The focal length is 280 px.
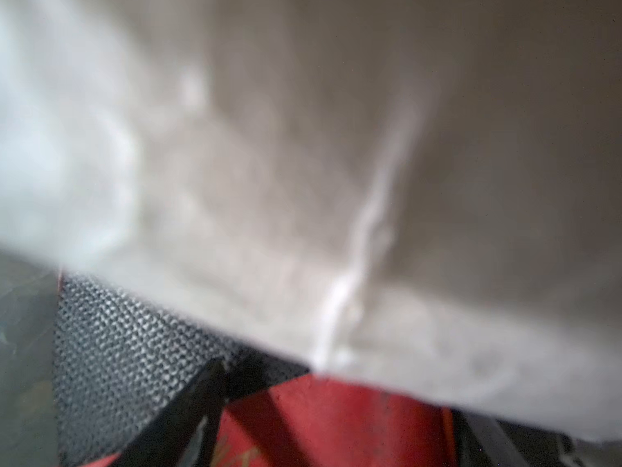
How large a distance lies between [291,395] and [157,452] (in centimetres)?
4.0

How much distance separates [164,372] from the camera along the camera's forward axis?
0.10 metres

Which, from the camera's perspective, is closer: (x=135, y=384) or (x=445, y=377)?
(x=445, y=377)

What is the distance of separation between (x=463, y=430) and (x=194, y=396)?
0.245 ft

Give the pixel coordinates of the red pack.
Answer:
(336, 429)

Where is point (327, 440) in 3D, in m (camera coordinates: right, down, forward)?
(0.006, 0.061, 0.090)

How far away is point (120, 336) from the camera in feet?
0.37

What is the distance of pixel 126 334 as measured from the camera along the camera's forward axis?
0.11 m

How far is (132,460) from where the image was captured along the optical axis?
67mm

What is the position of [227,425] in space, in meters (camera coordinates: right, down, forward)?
(-0.028, 0.061, 0.098)

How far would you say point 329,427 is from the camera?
9.1 cm

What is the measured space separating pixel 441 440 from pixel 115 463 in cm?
8.7

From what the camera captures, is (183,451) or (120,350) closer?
(183,451)

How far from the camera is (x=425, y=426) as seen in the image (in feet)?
0.28

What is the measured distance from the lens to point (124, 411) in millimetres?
105

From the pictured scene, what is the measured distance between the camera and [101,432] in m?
0.11

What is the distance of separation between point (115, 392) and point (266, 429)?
0.06 meters
